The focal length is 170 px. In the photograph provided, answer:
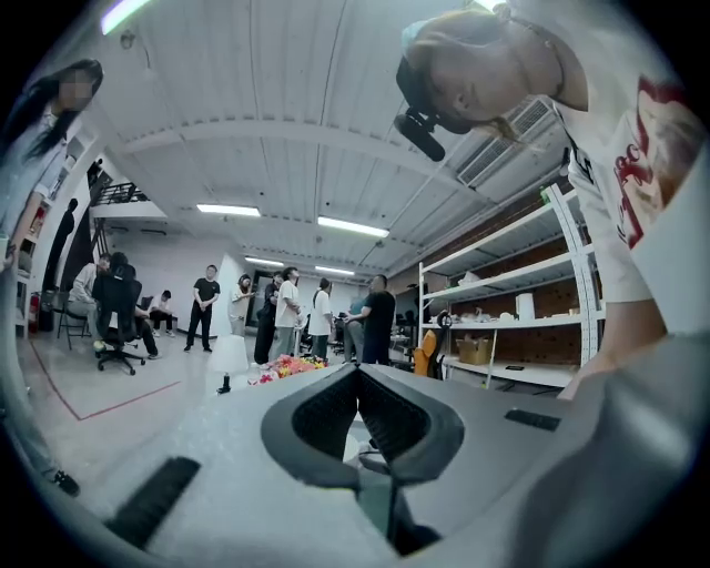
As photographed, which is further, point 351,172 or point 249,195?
point 249,195

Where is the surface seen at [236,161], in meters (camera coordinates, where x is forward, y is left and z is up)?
(1.837, 1.751, 1.788)

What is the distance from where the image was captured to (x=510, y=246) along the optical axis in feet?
4.942

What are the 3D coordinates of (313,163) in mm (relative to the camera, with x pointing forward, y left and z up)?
(2007, 589, 1655)

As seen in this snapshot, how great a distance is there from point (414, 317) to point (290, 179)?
129.43 inches

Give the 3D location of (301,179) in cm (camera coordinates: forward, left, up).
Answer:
(228.8, 84.4, 160.3)

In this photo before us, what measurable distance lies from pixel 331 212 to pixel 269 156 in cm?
149.4

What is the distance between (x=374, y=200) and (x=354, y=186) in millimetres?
434

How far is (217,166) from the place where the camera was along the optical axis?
6.114 ft

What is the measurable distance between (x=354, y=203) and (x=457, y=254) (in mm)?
1895

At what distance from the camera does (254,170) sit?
204.4cm

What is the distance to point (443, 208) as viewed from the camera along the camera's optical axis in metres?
2.619

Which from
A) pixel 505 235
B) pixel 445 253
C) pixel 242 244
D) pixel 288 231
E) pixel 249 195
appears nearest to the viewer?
pixel 505 235

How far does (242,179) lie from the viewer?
219.5cm

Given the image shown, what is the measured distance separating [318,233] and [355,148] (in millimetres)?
2531

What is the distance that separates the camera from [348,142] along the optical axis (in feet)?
4.927

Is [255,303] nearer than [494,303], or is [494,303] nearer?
[494,303]

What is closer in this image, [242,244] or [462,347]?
[462,347]

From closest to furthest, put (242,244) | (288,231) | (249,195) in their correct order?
1. (249,195)
2. (288,231)
3. (242,244)

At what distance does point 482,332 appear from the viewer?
1967 mm

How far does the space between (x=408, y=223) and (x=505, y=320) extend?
8.416 ft

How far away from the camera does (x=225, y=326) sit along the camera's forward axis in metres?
4.401

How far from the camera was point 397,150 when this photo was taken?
5.314 ft
